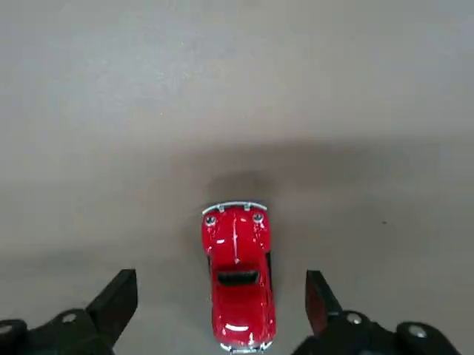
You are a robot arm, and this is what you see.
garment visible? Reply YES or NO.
NO.
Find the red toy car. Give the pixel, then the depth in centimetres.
(237,274), 17.6 cm
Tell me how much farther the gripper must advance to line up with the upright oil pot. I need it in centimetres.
No upright oil pot in view, so I can't say.
